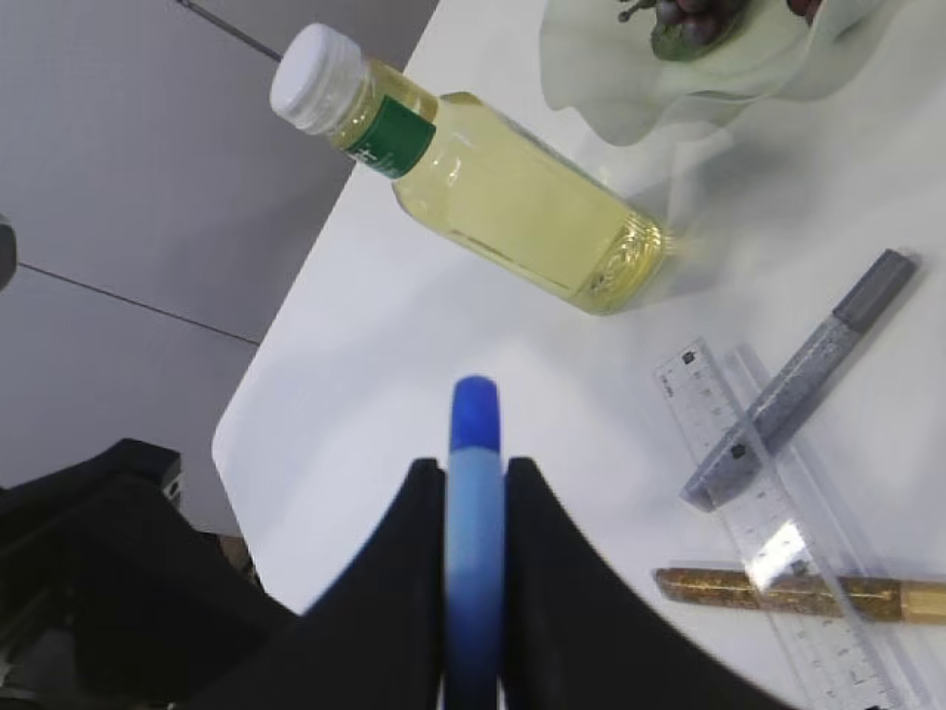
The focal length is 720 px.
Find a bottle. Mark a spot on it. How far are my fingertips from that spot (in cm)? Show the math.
Where the fingertips would meet: at (469, 479), depth ≈ 12.1 cm
Bottle: at (475, 176), depth ≈ 32.3 cm
Ahead = object depth − fingertip depth = 32.3 − 12.1 = 20.2 cm
Right of the fingertips ≈ 0.1 cm
Down from the fingertips ≈ -9.2 cm
Distance = √(ahead² + right² + down²) = √(20.2² + 0.1² + (-9.2)²) = 22.2 cm
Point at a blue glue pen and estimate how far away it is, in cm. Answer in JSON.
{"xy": [475, 525], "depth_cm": 8.7}
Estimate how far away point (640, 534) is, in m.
0.341
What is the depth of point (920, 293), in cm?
28.4
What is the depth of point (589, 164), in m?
0.457
